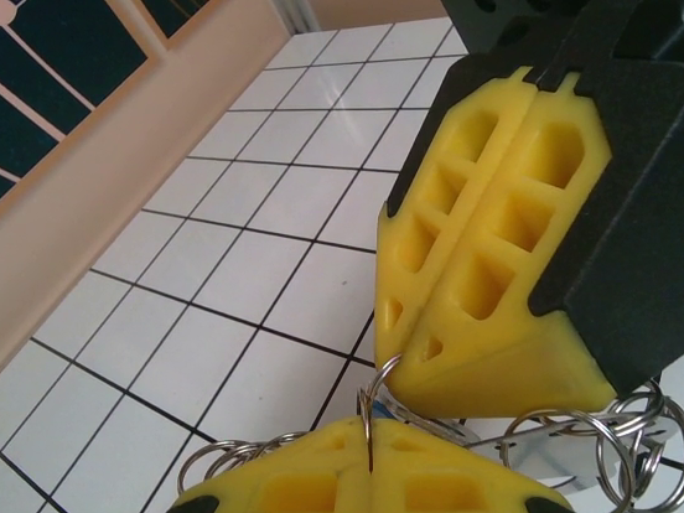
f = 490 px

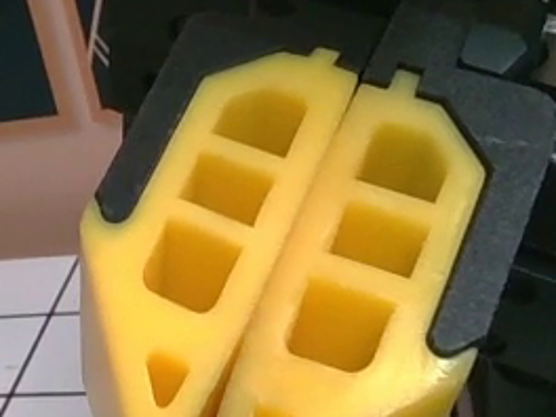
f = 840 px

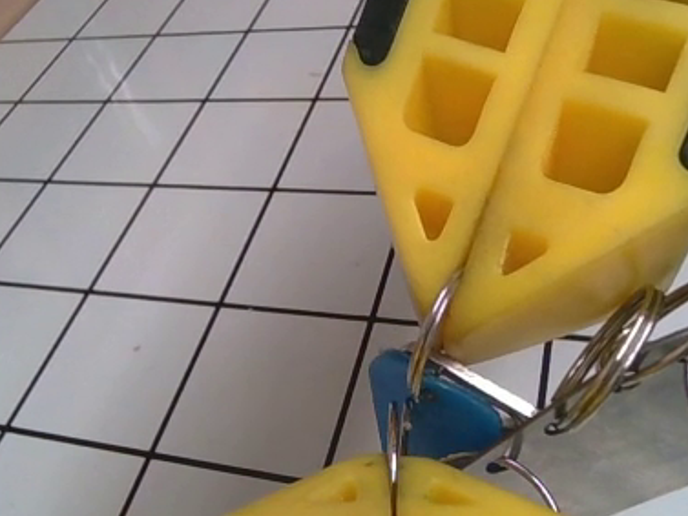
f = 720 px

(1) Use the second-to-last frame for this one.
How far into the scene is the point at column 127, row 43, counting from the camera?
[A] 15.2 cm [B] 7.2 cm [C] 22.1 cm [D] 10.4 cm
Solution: A
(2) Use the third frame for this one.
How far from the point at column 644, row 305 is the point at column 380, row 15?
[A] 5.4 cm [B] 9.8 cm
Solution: A
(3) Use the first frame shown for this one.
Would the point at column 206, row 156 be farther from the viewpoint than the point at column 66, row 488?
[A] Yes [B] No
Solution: A
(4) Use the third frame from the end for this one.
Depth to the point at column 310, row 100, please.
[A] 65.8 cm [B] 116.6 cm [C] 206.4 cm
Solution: A
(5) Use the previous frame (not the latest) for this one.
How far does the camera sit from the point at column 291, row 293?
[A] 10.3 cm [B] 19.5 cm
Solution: A
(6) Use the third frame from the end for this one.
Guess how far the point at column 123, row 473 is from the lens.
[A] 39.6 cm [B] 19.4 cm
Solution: A
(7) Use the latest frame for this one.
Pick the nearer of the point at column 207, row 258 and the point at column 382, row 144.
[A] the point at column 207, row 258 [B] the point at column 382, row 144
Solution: B
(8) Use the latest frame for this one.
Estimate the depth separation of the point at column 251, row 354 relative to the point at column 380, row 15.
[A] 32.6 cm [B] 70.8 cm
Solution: A
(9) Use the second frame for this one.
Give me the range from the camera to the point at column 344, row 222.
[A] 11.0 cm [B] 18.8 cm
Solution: A
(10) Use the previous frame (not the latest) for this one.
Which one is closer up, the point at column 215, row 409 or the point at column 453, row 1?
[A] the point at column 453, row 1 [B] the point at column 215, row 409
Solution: B
